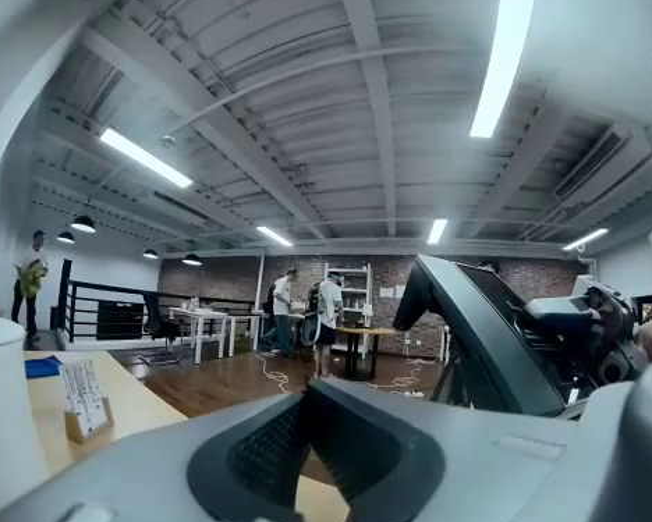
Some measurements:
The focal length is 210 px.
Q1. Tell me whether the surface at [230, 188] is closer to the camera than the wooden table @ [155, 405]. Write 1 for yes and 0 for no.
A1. 0

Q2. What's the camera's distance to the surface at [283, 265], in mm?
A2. 5339 mm, roughly.

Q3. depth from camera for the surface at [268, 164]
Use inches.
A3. That's 103.5 in.

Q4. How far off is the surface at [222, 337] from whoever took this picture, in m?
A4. Roughly 3.052 m.

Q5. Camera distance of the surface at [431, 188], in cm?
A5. Close to 315.8 cm.

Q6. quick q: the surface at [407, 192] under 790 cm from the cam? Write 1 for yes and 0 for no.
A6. 1

